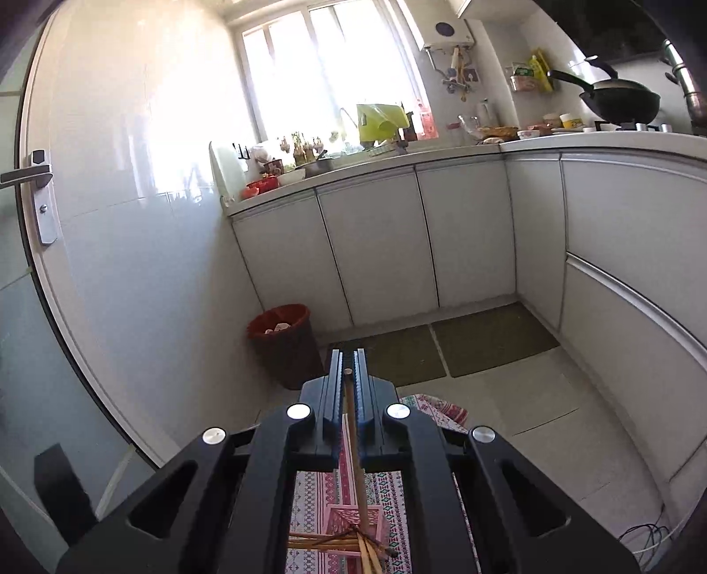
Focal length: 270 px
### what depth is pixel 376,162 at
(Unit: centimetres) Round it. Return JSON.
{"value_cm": 98}

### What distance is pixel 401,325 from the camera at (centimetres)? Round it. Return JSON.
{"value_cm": 130}

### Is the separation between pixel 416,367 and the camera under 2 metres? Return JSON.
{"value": true}

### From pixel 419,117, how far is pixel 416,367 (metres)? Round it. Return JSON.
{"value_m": 1.42}

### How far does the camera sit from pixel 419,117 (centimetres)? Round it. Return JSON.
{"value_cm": 139}

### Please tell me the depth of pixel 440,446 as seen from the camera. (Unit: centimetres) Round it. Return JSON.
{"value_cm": 6}

